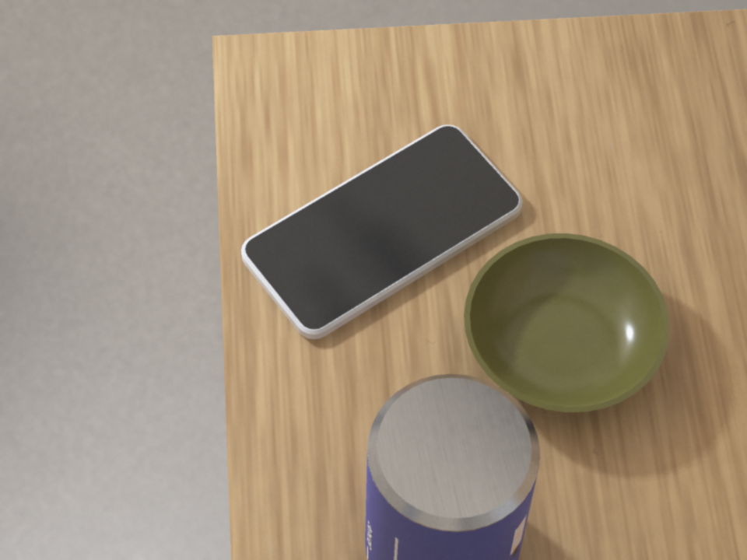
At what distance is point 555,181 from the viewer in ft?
3.138

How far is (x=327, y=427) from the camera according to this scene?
0.879m

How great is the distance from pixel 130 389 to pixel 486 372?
1.044 meters

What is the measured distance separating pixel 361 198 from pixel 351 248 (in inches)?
1.24

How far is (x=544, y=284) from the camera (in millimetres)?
916

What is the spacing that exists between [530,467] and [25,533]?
112.3 centimetres

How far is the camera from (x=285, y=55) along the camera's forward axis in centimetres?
99.8

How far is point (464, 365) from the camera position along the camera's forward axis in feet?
2.946

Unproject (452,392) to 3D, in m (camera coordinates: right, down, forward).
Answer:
(0.034, 0.049, 0.766)

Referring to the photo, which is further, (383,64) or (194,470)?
(194,470)

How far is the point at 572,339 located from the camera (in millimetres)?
902

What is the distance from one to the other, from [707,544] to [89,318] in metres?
1.158

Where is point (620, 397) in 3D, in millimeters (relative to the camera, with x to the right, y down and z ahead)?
(120, 57, 862)

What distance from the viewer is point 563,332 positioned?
0.904 meters

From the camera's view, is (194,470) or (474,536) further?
(194,470)

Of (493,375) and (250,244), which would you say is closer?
(493,375)

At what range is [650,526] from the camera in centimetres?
85.4
